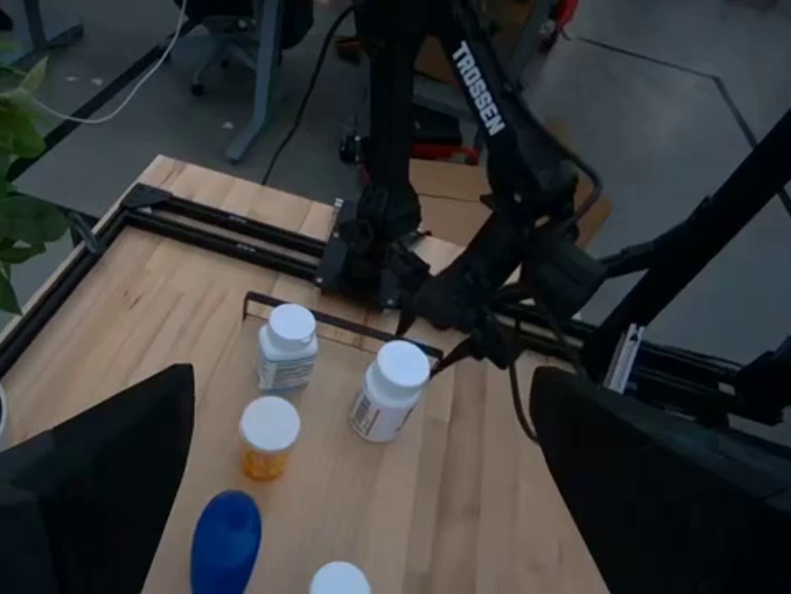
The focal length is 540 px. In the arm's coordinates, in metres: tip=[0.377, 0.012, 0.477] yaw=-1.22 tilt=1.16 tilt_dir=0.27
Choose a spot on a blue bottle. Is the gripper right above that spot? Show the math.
Blue bottle: pixel (228, 535)
Going straight down, the gripper lands: below the image
Error right in the image ≈ -0.025 m
Error up in the image ≈ 0.067 m
Image right, in the arm's axes = (cos(yaw), sin(yaw)) = (cos(-1.22), sin(-1.22)) = (0.344, -0.939)
Image up, in the arm's axes = (-sin(yaw), cos(yaw)) = (0.939, 0.344)
Move = error right × image right + error up × image up = -0.025 × (0.344, -0.939) + 0.067 × (0.939, 0.344) = (0.054, 0.047) m
Goal = tip + move = (0.377, 0.012) + (0.054, 0.047) = (0.431, 0.059) m
Length of the move = √(0.054² + 0.047²) = 0.072 m
Lined up (within 0.02 m)? 0.072 ≥ 0.02, so no
